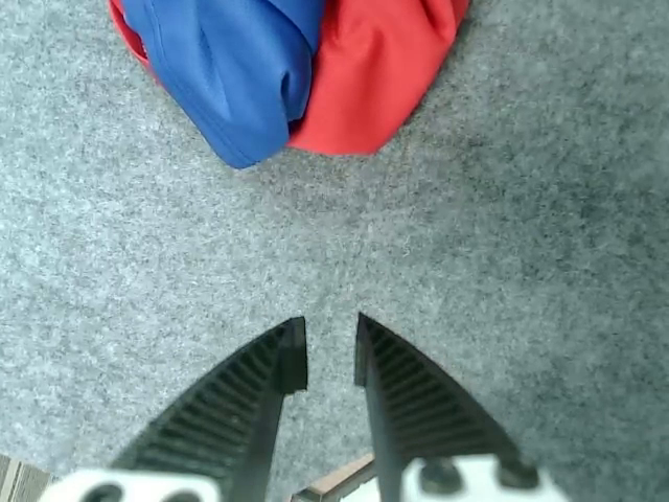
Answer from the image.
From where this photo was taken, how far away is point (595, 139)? Roughly 0.211 m.
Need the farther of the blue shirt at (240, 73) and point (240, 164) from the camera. Point (240, 164).
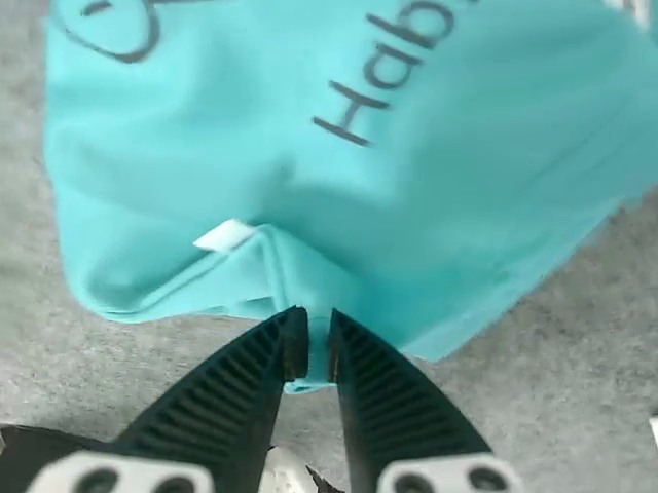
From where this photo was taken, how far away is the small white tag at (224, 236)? Roughly 0.157 m.
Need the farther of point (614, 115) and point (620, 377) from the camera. Point (620, 377).
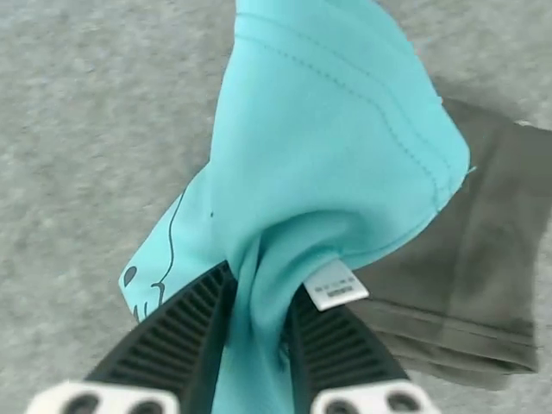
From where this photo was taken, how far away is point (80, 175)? Roughly 0.269 m.
